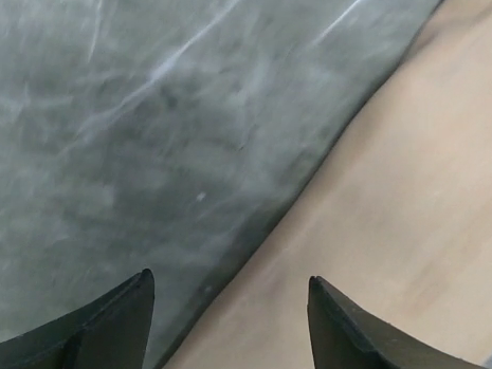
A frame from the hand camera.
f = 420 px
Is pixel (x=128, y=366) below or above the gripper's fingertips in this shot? below
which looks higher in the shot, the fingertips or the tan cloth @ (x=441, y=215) the tan cloth @ (x=441, y=215)
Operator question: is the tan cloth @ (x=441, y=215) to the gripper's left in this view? no
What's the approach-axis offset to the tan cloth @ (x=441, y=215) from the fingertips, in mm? 64 millimetres
